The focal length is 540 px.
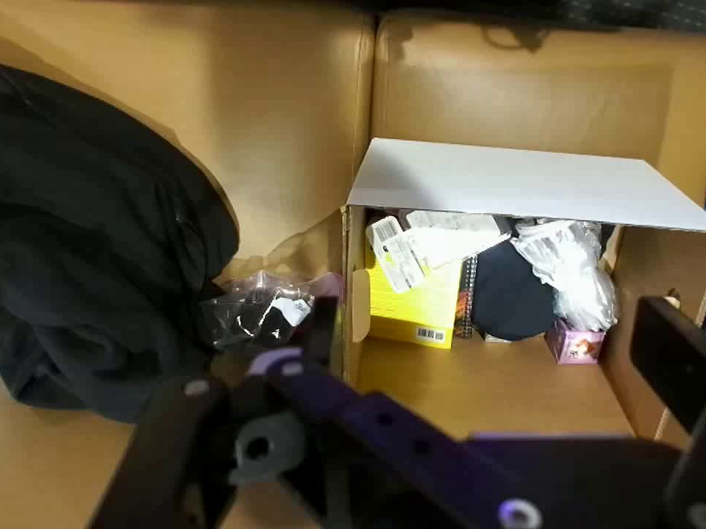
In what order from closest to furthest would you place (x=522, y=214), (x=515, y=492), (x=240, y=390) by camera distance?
1. (x=515, y=492)
2. (x=240, y=390)
3. (x=522, y=214)

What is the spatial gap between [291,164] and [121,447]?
440 mm

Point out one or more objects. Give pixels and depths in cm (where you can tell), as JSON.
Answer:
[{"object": "small pink carton", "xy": [575, 344], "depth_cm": 79.1}, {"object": "white-sided box", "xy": [533, 179], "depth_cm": 64.0}, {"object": "black jacket", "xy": [62, 229], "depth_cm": 66.1}, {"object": "clear plastic bag", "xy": [262, 304]}, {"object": "yellow pack", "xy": [420, 302], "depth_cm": 81.0}]

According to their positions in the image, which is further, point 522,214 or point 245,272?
point 245,272

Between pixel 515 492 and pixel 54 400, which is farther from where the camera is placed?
pixel 54 400

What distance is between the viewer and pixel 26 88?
0.717 m

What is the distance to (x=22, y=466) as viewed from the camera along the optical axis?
0.670 m

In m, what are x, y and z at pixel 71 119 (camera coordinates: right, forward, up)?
(-0.357, 0.715, 0.186)

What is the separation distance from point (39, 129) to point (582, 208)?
644mm

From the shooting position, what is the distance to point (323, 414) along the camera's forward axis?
0.097 meters

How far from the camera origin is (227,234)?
82.4 cm

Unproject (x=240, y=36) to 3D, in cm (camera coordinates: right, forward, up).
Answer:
(-15.5, 76.0, 31.6)

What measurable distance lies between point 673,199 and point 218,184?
24.01 inches

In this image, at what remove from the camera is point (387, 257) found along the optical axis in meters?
0.743

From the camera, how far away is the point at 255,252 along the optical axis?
858 millimetres

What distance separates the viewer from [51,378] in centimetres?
69.5

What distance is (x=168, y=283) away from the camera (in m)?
0.715

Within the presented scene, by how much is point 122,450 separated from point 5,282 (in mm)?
242
